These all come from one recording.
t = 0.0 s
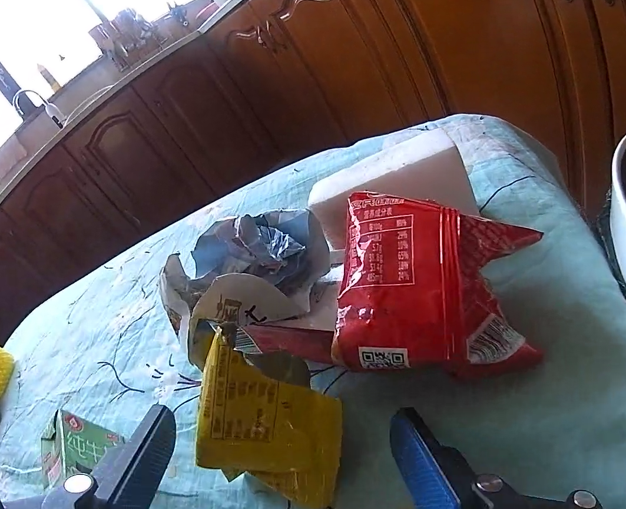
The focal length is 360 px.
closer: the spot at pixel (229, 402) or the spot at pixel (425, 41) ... The spot at pixel (229, 402).
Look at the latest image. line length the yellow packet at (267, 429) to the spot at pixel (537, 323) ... 10.6 cm.
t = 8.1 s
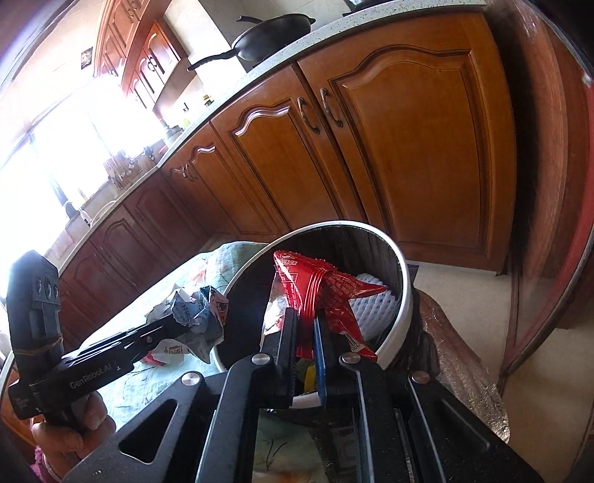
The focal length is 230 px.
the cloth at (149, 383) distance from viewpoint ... 22.6 cm.
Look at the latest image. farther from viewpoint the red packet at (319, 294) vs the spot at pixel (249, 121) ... The spot at pixel (249, 121).
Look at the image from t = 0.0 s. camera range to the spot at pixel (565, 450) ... 8.0 cm.
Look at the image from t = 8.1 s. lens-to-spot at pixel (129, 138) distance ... 133.8 cm.
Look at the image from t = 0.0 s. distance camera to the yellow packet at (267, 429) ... 10.3 cm.
